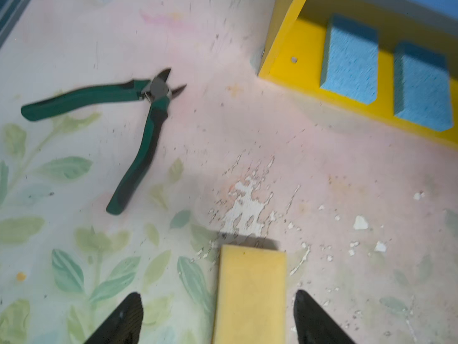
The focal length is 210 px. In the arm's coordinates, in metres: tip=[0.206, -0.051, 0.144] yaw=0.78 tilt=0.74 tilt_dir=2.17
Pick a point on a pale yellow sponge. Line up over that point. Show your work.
Pale yellow sponge: pixel (250, 312)
Where the gripper would land: (191, 264)
Offset right in the image: about 0.058 m
Offset up in the image: about -0.041 m
Image right, in the arm's axes = (cos(yaw), sin(yaw)) = (cos(0.78), sin(0.78)) = (0.711, 0.703)
Image up, in the arm's axes = (-sin(yaw), cos(yaw)) = (-0.703, 0.711)
Move = offset right * image right + offset up * image up = 0.058 * (0.711, 0.703) + (-0.041) * (-0.703, 0.711) = (0.070, 0.012) m
Target = tip + move = (0.206, -0.051) + (0.070, 0.012) = (0.276, -0.039) m
Distance to move = sqrt(0.070^2 + 0.012^2) = 0.071 m
Lined up before the move (within 0.02 m)? 0.071 >= 0.02, so no
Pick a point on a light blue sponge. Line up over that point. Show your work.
Light blue sponge: pixel (350, 64)
Where the gripper would land: (191, 264)
Offset right in the image: about 0.213 m
Offset up in the image: about 0.245 m
Image right, in the arm's axes = (cos(yaw), sin(yaw)) = (cos(0.78), sin(0.78)) = (0.711, 0.703)
Image up, in the arm's axes = (-sin(yaw), cos(yaw)) = (-0.703, 0.711)
Move = offset right * image right + offset up * image up = 0.213 * (0.711, 0.703) + 0.245 * (-0.703, 0.711) = (-0.021, 0.324) m
Target = tip + move = (0.206, -0.051) + (-0.021, 0.324) = (0.185, 0.273) m
Distance to move = sqrt((-0.021)^2 + 0.324^2) = 0.325 m
Lined up before the move (within 0.02 m)? 0.325 >= 0.02, so no
